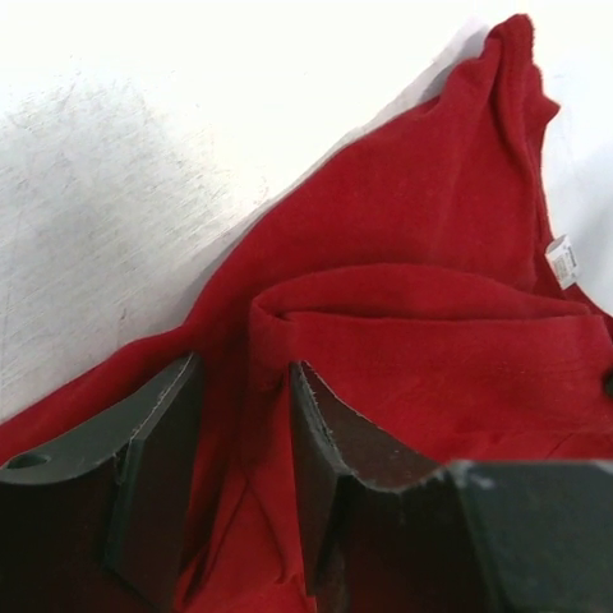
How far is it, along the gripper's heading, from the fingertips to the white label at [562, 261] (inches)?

The white label at [562, 261]: 4.1in.

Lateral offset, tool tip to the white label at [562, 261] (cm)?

It comes to 15.8cm right.

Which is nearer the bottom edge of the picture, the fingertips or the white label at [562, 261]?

The fingertips are closer to the bottom edge than the white label at [562, 261].

